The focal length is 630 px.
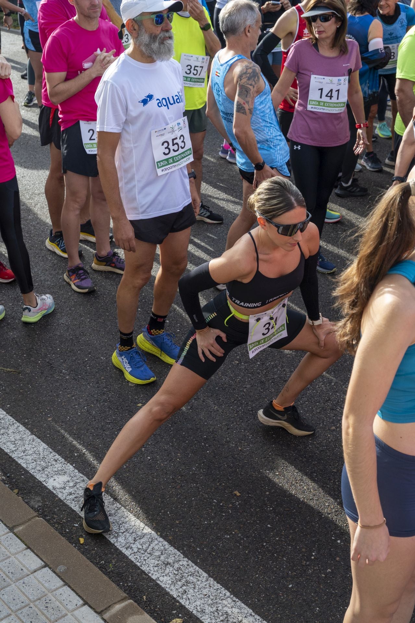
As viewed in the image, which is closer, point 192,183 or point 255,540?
point 255,540

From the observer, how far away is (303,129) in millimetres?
4859

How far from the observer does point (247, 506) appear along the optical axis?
3.14 metres

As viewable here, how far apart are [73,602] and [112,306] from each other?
2574 mm

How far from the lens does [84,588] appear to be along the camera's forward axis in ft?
8.46

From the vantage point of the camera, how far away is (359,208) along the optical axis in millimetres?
6477

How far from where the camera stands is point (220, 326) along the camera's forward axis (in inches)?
121

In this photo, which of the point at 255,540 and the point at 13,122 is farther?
the point at 13,122

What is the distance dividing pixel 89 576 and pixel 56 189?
3.39 meters

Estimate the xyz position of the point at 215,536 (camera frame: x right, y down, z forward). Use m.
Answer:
(0.04, 1.05, 2.96)

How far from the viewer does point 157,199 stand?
3.72 m

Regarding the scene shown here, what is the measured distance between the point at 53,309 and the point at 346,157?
3306mm

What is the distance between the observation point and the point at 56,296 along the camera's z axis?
16.1ft

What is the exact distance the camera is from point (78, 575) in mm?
2639

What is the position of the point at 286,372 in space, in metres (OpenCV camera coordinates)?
(0.51, 0.40, 4.14)

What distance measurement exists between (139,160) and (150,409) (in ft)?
4.85

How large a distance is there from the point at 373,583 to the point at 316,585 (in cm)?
86

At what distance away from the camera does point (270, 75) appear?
694 centimetres

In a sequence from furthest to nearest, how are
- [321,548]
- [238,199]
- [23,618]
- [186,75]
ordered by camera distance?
[238,199] > [186,75] > [321,548] > [23,618]

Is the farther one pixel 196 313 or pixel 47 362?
pixel 47 362

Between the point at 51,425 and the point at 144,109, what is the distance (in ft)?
6.07

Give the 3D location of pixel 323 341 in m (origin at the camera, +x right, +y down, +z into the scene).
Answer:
(0.60, 0.16, 3.28)

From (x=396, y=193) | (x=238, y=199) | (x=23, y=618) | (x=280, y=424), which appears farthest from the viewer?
(x=238, y=199)
